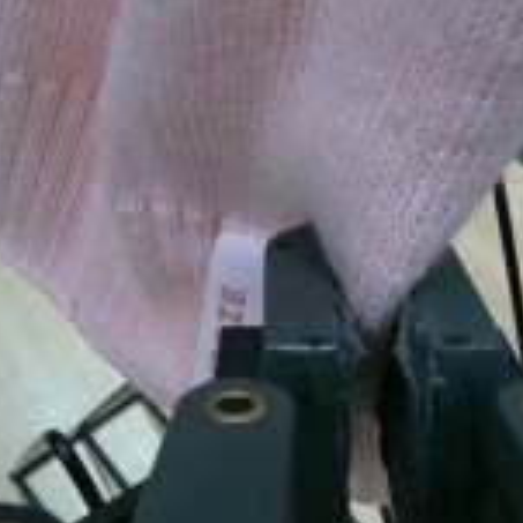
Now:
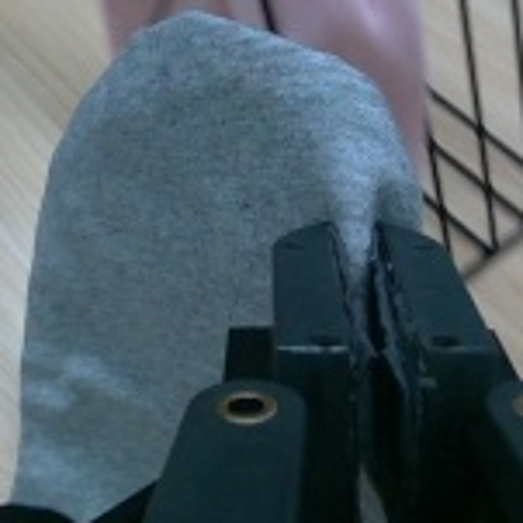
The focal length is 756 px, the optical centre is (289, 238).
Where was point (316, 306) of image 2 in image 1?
on the gripper
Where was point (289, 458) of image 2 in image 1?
on the gripper
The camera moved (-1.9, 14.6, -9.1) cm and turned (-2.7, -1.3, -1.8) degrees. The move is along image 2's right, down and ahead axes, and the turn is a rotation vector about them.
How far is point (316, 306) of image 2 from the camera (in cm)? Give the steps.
In image 1: it moves with the camera, so can't triangulate
Estimated depth ≈ 8.5 cm
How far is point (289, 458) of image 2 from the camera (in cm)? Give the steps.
In image 1: it moves with the camera, so can't triangulate
Estimated depth ≈ 6.2 cm
